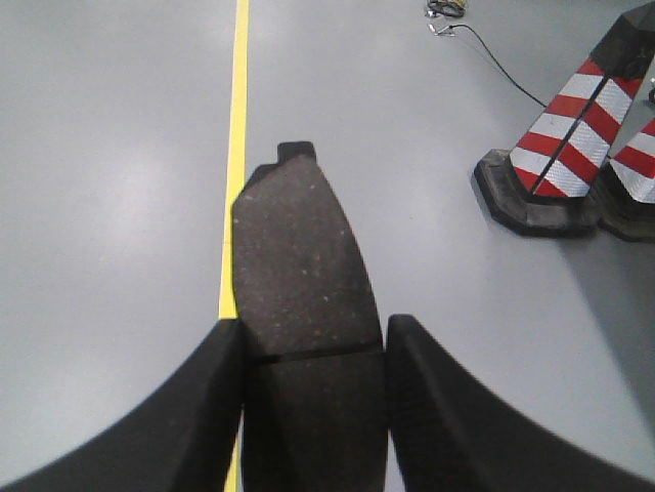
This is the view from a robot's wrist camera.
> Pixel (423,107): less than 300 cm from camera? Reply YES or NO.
YES
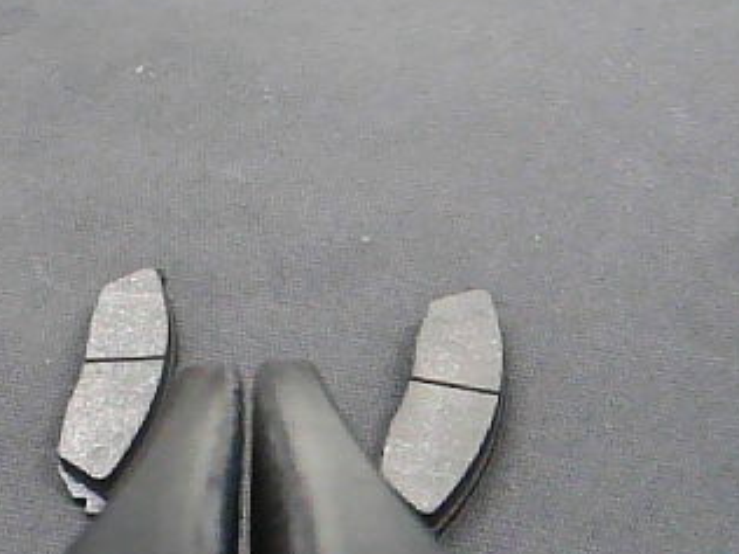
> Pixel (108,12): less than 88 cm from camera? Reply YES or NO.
YES
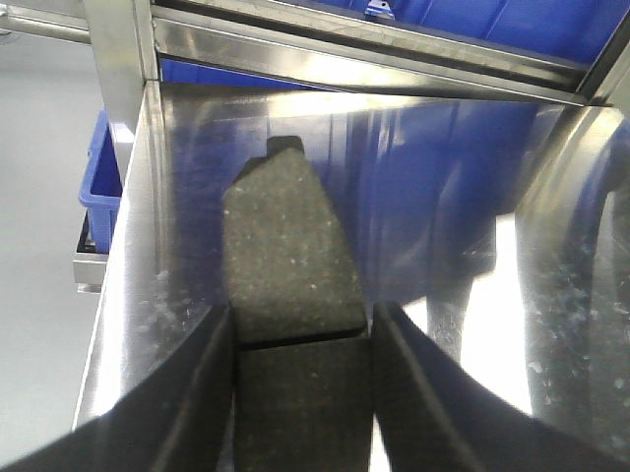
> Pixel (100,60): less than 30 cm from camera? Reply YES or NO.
NO
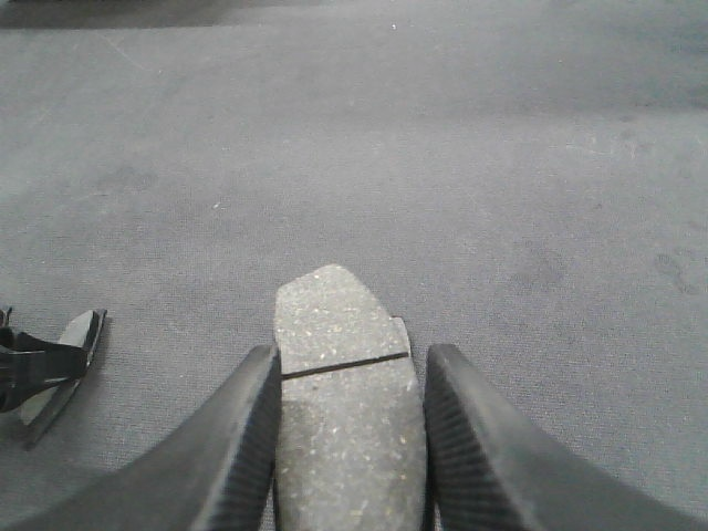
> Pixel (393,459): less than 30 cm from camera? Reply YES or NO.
YES
